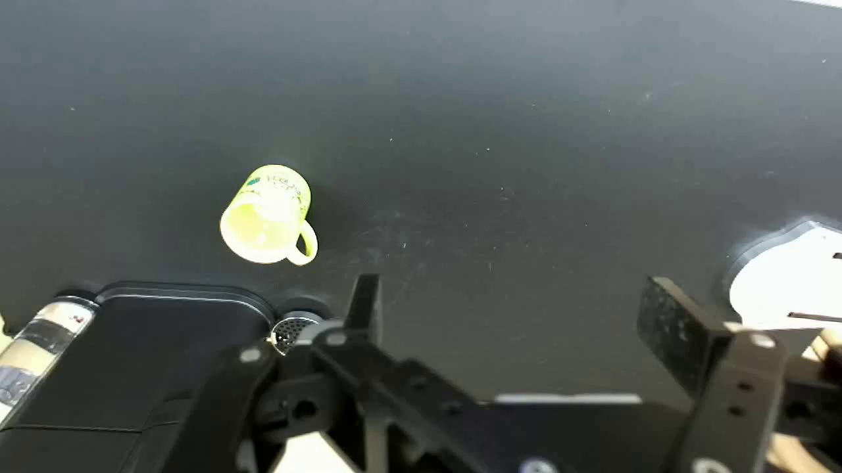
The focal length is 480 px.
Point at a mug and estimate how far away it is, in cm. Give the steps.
Location: (264, 224)
Opposite edges: (268, 165), (268, 263)
Size in pixels = 263 - 165 = 98 px
Actual size ≈ 12.3 cm
Distance from the camera = focal length × actual size / size in pixels = 480 × 12.3 / 98 = 60.2 cm
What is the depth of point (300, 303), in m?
0.745
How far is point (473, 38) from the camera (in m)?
0.530
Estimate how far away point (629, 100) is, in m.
0.570
